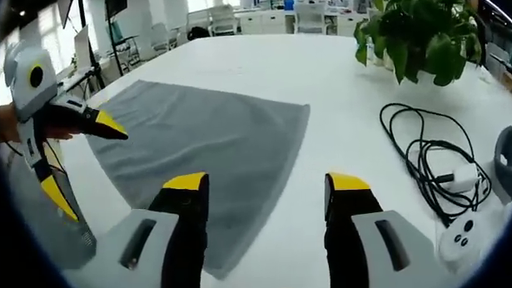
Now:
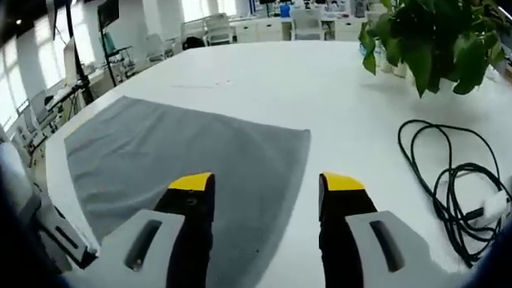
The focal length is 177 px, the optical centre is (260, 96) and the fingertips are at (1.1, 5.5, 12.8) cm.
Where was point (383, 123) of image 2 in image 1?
[371, 107]
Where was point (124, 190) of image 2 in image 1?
[152, 155]
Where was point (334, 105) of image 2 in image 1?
[330, 89]
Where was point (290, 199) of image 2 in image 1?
[291, 159]
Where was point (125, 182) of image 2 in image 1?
[152, 149]
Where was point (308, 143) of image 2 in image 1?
[308, 115]
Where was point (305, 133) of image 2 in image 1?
[305, 107]
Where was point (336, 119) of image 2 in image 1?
[331, 100]
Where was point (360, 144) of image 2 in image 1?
[348, 119]
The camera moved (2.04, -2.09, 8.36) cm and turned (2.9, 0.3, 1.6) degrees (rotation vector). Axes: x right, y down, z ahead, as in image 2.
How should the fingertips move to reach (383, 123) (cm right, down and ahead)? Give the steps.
Same point in image 1: (371, 107)
Lens distortion: too large to triangulate
Estimated depth ≈ 25.9 cm
Right of the camera ≈ 22.0 cm
Down from the camera ≈ 4.8 cm
Offset = (right, down, depth) − fingertips = (22.0, 4.8, 25.9) − (1.1, 5.5, 12.8) = (20.9, -0.7, 13.1) cm
Is that point where the fingertips would close? no
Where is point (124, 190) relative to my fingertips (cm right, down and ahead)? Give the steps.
Same point in image 1: (152, 155)
Lens distortion: too large to triangulate
Estimated depth ≈ 18.7 cm
Right of the camera ≈ -21.6 cm
Down from the camera ≈ 14.8 cm
Offset = (right, down, depth) − fingertips = (-21.6, 14.8, 18.7) − (1.1, 5.5, 12.8) = (-22.7, 9.3, 5.9) cm
Is that point where the fingertips would close? no
